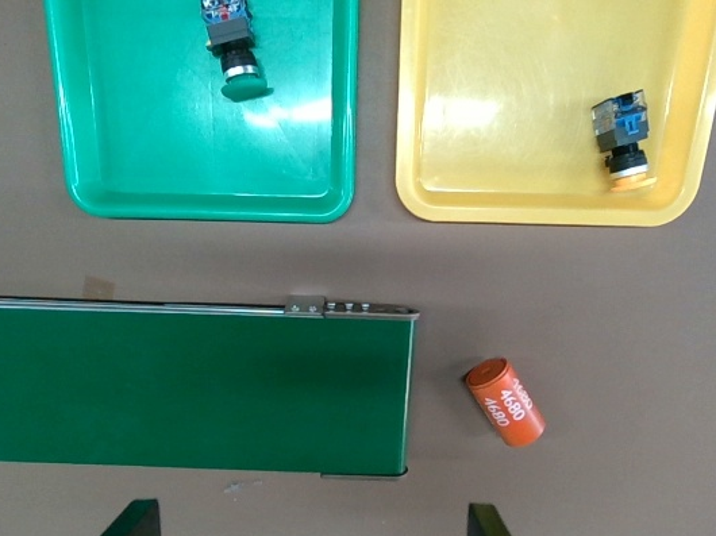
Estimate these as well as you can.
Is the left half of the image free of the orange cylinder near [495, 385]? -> yes
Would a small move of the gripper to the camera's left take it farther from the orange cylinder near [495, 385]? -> yes
